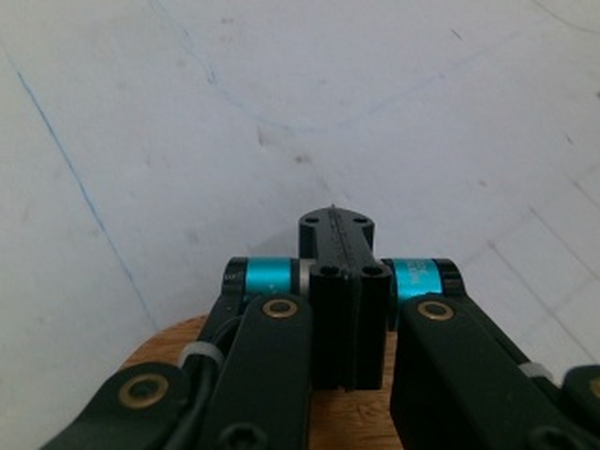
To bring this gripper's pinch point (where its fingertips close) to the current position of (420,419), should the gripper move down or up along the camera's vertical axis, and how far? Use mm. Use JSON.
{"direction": "down", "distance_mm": 21}

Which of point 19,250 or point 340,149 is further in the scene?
point 340,149

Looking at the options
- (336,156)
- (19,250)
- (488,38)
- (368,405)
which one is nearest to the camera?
(368,405)

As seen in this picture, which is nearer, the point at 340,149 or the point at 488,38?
the point at 340,149

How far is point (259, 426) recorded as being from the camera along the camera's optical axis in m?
0.041

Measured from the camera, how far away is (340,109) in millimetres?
132

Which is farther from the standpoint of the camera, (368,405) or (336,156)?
(336,156)

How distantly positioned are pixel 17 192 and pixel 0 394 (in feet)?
0.173

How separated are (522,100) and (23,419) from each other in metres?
0.171

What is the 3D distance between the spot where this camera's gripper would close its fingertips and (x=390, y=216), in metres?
0.021

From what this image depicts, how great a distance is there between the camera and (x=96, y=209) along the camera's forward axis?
0.110m

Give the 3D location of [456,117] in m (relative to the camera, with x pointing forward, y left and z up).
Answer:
(0.135, -0.052, 0.036)

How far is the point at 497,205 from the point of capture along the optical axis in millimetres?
122

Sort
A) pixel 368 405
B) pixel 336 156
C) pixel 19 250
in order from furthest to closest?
1. pixel 336 156
2. pixel 19 250
3. pixel 368 405

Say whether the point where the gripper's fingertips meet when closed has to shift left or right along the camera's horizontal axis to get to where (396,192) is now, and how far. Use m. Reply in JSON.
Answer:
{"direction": "right", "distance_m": 0.020}

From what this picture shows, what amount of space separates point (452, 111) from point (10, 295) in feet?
0.458

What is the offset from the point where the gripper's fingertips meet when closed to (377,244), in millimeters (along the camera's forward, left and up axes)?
(1, -13, 1)

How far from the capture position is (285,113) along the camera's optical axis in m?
0.130

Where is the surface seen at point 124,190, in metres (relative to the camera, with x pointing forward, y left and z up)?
(0.113, 0.049, 0.010)

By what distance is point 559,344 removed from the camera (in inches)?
4.17

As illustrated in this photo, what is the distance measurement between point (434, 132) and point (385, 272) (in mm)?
81

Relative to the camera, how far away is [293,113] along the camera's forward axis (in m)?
0.130

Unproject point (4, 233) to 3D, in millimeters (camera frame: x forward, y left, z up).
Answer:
(105, 78, -2)

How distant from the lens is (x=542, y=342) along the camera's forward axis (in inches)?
4.16

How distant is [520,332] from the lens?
0.349 feet

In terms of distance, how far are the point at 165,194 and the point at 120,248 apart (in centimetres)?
1.9

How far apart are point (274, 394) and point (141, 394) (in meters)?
0.016
